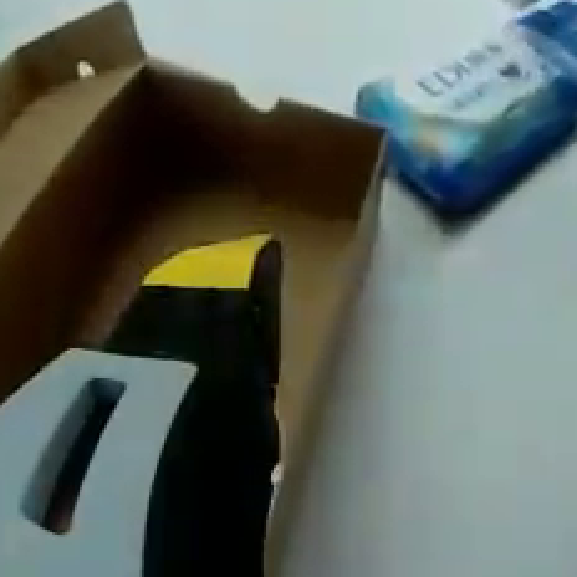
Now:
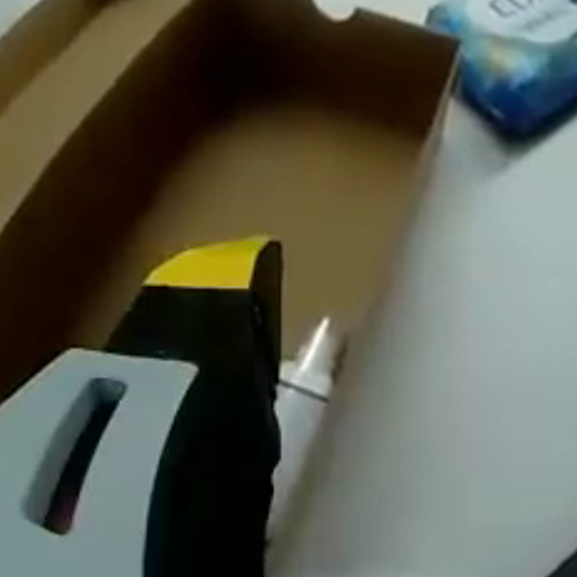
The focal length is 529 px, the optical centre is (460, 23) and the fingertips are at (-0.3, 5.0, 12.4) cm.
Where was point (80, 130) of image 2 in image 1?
[23, 219]
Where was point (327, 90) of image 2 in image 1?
[254, 182]
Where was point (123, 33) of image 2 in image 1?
[57, 122]
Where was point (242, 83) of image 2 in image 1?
[171, 174]
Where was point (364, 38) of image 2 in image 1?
[289, 129]
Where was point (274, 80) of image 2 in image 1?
[205, 171]
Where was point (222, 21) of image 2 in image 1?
[149, 112]
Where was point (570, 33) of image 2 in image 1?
[503, 108]
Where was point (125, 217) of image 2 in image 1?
[67, 310]
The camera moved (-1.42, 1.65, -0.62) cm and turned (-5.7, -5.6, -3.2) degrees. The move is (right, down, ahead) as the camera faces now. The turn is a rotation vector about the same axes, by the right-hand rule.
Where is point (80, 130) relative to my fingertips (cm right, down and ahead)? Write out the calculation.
Match in image 1: (23, 219)
Lens distortion: too large to triangulate
Estimated depth ≈ 19.3 cm
Right of the camera ≈ -17.5 cm
Down from the camera ≈ 4.9 cm
From the fingertips = (right, down, depth) - fingertips = (-17.5, 4.9, 19.3) - (-0.3, 5.0, 12.4) = (-17.2, -0.1, 6.9) cm
Between the fingers? no
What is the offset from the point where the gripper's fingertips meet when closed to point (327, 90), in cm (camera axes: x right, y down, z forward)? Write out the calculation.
Match in image 1: (254, 182)
Lens distortion: too large to triangulate
Estimated depth ≈ 32.3 cm
Right of the camera ≈ -8.4 cm
Down from the camera ≈ 4.2 cm
From the fingertips = (right, down, depth) - fingertips = (-8.4, 4.2, 32.3) - (-0.3, 5.0, 12.4) = (-8.1, -0.8, 19.9) cm
Between the fingers? no
